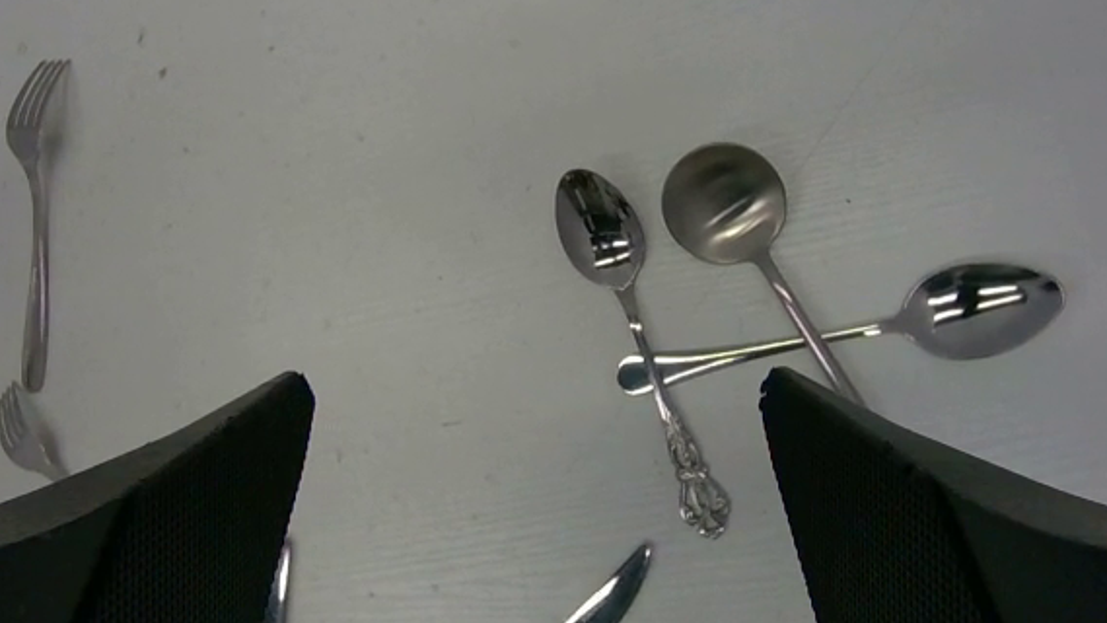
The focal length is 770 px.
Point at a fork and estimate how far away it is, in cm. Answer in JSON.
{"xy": [20, 429], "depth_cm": 43.6}
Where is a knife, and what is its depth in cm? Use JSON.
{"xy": [600, 614], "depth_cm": 33.3}
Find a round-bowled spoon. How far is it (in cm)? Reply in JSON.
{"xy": [726, 205], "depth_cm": 30.1}
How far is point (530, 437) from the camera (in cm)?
34.6
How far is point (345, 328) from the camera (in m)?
0.376
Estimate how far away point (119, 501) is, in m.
0.084
